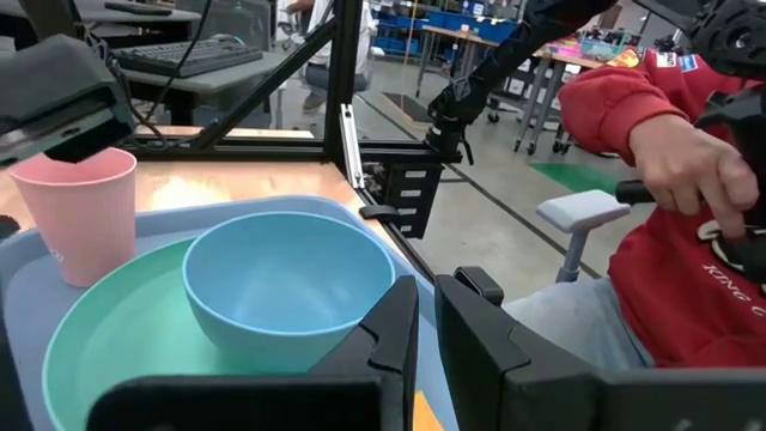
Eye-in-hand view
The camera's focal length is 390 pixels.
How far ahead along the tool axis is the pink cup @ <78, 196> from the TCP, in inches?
7 in.
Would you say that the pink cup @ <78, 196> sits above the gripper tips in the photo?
Yes.
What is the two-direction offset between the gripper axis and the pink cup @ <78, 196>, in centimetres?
Left 24 cm, then down 3 cm.
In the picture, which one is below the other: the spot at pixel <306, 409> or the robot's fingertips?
The spot at pixel <306, 409>.
